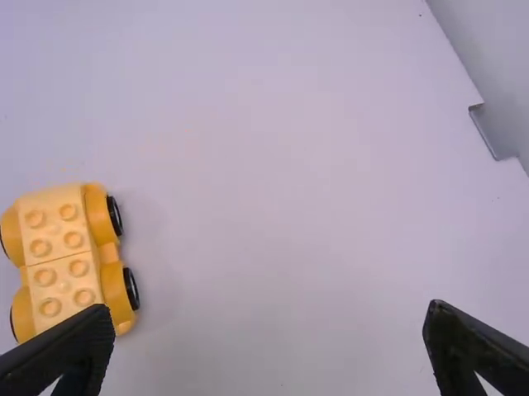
Projected onto the approach axis, the distance from the fingertips to the car near (61, 231) comes to 3.1 inches.
Relative to the gripper, the car near (61, 231) is on the left.
